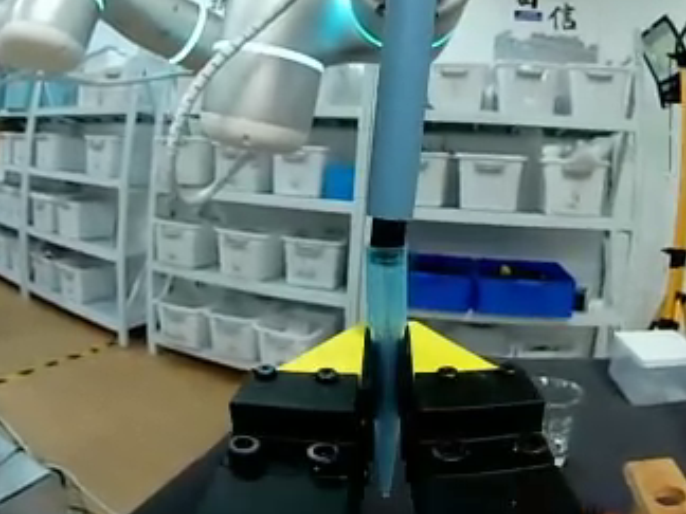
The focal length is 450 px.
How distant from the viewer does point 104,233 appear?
2743 mm

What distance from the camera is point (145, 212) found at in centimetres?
260.6

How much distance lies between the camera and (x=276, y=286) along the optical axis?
207.3 cm

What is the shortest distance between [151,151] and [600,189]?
242.1cm

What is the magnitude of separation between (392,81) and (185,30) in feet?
1.919

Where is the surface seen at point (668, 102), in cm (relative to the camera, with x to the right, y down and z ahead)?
(156.6, -67.5, 164.1)

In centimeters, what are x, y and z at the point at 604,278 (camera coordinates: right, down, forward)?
(133.6, 16.5, 203.9)

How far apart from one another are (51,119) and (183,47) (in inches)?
126.17

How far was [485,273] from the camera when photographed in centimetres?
196.7

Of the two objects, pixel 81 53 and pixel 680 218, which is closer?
pixel 81 53

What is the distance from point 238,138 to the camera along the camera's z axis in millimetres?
341

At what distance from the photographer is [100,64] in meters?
2.386

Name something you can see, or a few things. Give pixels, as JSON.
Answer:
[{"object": "slim clear test tube", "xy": [382, 280]}, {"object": "glass beaker", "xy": [555, 415]}]

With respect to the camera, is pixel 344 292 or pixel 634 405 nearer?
pixel 634 405

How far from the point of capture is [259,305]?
2.395 m

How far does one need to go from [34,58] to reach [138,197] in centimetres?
230.6

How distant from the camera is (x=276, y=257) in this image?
7.154 feet

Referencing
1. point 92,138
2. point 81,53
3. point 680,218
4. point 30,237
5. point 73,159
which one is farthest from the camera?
point 30,237
